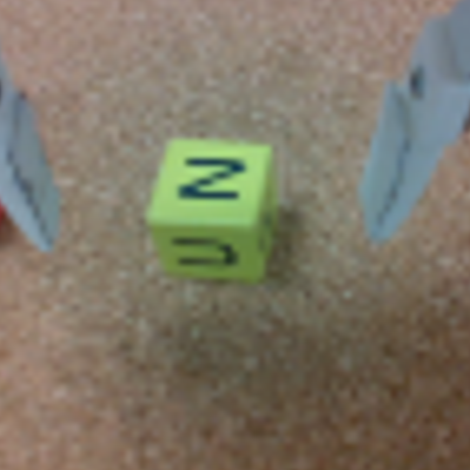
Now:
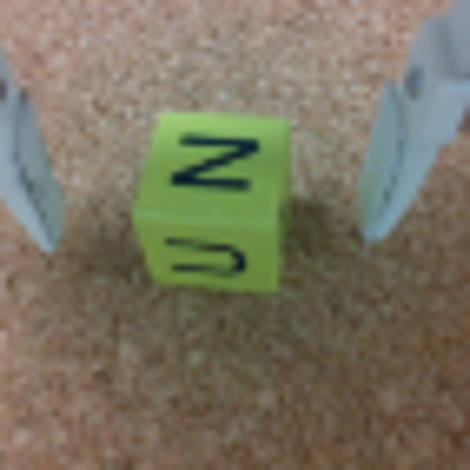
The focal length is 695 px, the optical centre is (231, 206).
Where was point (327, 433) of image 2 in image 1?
[296, 388]
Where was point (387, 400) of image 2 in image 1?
[344, 363]
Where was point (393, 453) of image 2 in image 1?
[347, 403]
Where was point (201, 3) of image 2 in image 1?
[208, 46]
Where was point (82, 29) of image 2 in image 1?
[110, 70]
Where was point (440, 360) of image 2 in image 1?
[388, 333]
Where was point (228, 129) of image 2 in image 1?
[220, 151]
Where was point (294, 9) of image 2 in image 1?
[285, 51]
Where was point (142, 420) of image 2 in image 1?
[153, 379]
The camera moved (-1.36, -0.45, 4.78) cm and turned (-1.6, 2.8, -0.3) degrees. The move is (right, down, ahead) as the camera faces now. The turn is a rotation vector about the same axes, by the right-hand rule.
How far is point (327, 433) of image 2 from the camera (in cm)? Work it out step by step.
Match in image 1: (296, 388)
Lens distortion: small
Corrected for the turn = (296, 388) rotated by (1.6, -2.8, 0.3) degrees = (261, 367)
Shift in x = 261 - 327 = -66 px
Pixels from centre = 261 - 231 = 30 px
Depth = (focal length * move right - pixels from centre * move ahead) / shift = (695 * (-1.36) - 30 * 4.78) / (-66) = (-945.2 - 143.4) / (-66) = -1088.6 / (-66) = 16.5 cm
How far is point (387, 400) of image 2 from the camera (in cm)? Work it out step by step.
Match in image 1: (344, 363)
Lens distortion: small
Corrected for the turn = (344, 363) rotated by (1.6, -2.8, 0.3) degrees = (308, 342)
Shift in x = 308 - 387 = -79 px
Pixels from centre = 308 - 231 = 77 px
Depth = (focal length * move right - pixels from centre * move ahead) / shift = (695 * (-1.36) - 77 * 4.78) / (-79) = (-945.2 - 368.06) / (-79) = -1313.26 / (-79) = 16.6 cm
